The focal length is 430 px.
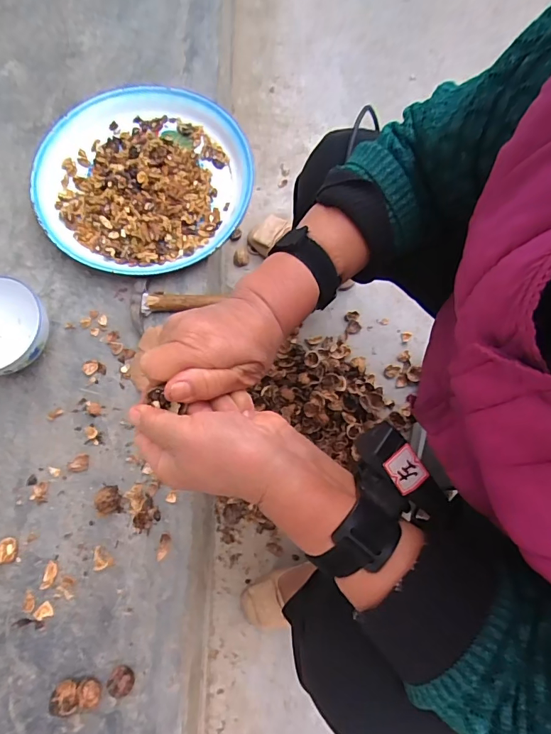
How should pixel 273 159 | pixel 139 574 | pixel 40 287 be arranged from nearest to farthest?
pixel 139 574
pixel 40 287
pixel 273 159

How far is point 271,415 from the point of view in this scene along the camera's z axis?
305 mm

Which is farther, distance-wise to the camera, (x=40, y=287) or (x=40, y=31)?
(x=40, y=31)

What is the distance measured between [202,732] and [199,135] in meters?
0.993

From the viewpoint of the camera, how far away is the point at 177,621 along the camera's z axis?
571mm

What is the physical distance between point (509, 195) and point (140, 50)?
2.938 feet

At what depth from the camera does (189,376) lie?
0.295m

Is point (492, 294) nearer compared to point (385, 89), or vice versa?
point (492, 294)

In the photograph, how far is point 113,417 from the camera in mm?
640

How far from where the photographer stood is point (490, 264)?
215 mm

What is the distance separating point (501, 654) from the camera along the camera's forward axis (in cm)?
24.5

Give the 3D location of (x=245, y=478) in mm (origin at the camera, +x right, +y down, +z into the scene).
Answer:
(-19, 70, 272)

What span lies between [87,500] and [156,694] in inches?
10.28

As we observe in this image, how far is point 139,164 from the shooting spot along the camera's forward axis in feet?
2.347

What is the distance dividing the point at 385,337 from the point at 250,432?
2.191ft

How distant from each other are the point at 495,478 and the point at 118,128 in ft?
2.672

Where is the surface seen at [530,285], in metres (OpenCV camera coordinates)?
(0.109, -0.035, 0.186)

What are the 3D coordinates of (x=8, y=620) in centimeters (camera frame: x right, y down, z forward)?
(-35.2, 33.4, 57.1)

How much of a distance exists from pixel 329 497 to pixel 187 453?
0.094 metres

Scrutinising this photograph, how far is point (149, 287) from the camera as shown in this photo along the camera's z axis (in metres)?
0.676

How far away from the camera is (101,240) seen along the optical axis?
694 mm

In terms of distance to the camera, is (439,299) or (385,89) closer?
(439,299)

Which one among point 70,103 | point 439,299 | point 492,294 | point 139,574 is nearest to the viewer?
point 492,294
